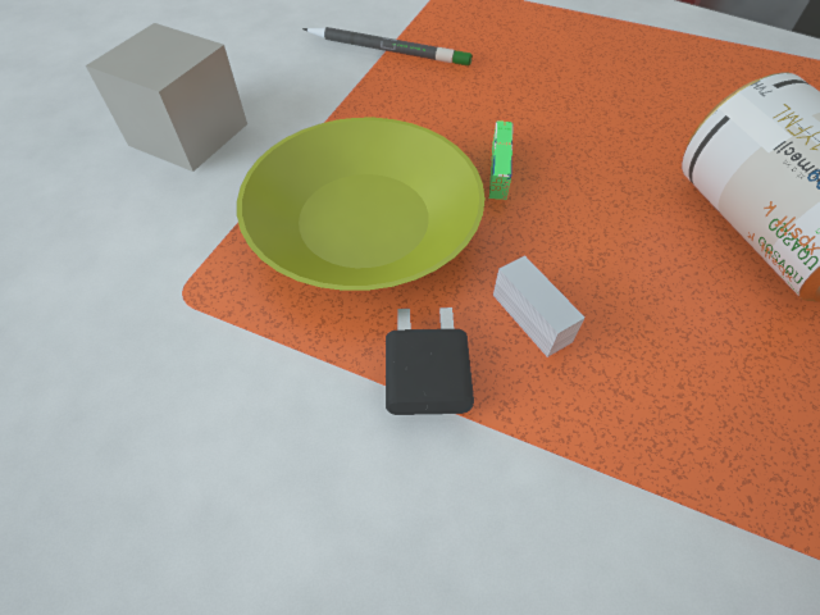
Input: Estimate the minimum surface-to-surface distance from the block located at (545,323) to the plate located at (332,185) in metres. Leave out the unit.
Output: 0.022
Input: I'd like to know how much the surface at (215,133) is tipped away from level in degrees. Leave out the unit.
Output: 90
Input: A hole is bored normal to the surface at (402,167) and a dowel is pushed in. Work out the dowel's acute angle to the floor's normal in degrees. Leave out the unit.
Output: 31
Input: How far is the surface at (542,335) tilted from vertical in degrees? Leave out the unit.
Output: 0
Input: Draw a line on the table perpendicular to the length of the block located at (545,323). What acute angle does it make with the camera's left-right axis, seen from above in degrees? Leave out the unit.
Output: 32
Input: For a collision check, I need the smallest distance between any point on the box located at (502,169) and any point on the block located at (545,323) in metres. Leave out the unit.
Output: 0.066
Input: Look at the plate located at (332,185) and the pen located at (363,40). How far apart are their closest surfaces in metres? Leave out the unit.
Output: 0.117
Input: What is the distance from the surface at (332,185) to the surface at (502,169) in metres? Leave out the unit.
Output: 0.108
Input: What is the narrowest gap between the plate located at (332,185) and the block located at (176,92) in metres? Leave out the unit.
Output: 0.055
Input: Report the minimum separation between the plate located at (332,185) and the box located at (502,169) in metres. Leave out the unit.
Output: 0.012
